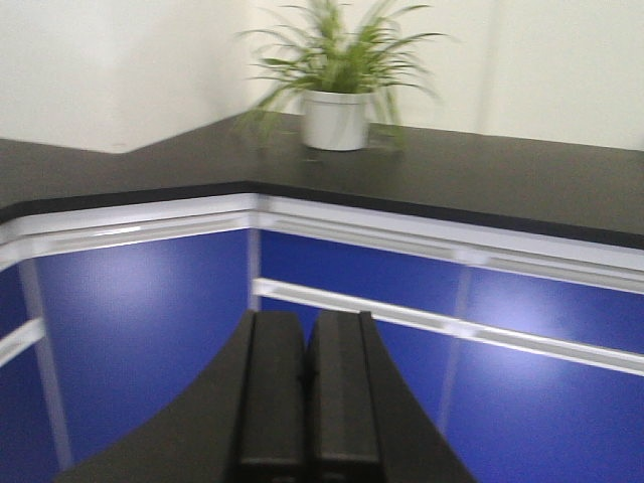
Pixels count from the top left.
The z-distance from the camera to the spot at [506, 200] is eight hundred thirty-four millimetres.
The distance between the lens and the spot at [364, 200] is eight hundred thirty-three millimetres.
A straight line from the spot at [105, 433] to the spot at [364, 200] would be six hundred fifty-one millimetres long.
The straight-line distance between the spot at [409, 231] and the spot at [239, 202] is two hundred ninety-eight millimetres.
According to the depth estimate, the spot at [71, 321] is eight hundred thirty-four millimetres from the camera.
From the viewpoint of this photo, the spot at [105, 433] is nine hundred thirty-seven millimetres away.
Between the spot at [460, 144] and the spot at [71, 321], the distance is nine hundred ten millimetres.
